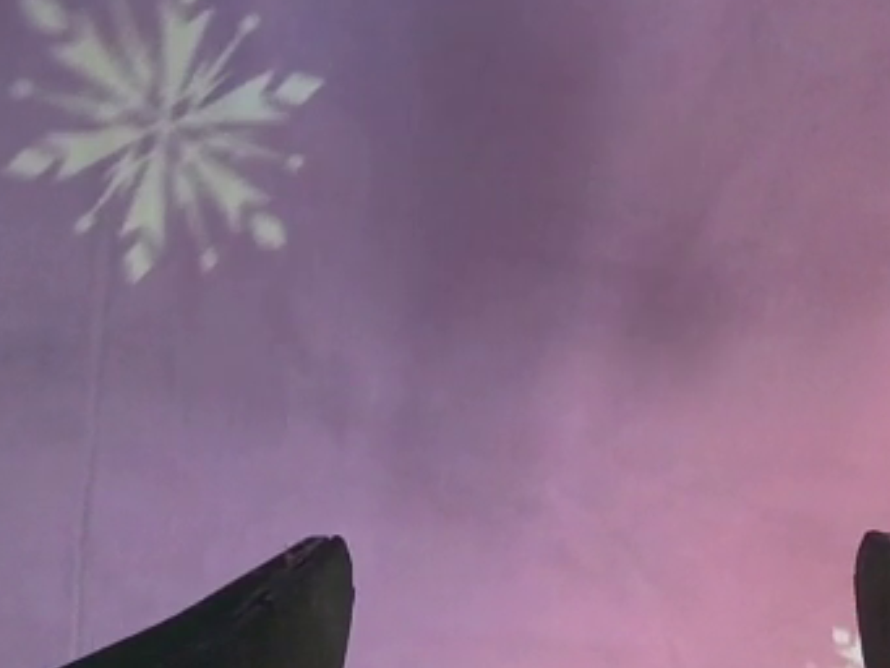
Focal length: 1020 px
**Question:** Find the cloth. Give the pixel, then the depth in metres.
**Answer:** (606, 324), 0.171 meters

